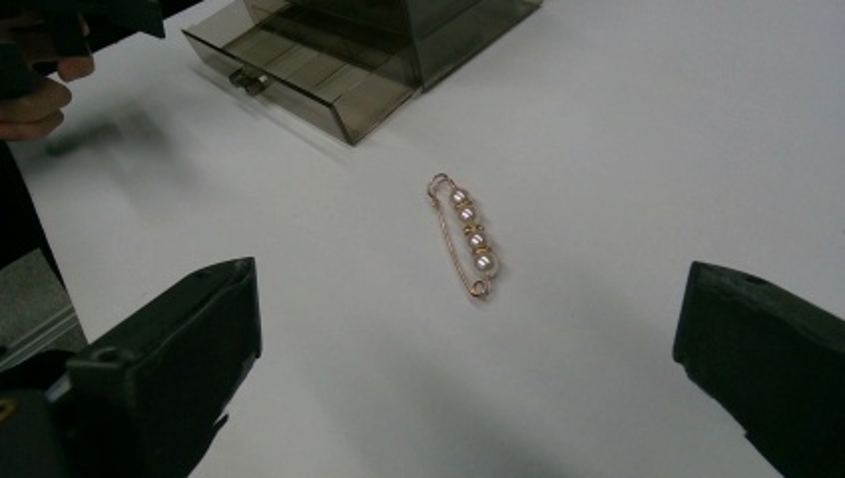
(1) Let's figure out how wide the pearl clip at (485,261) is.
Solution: Probably around 1.9 centimetres.
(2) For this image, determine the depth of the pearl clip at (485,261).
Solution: It's 18.5 centimetres away.
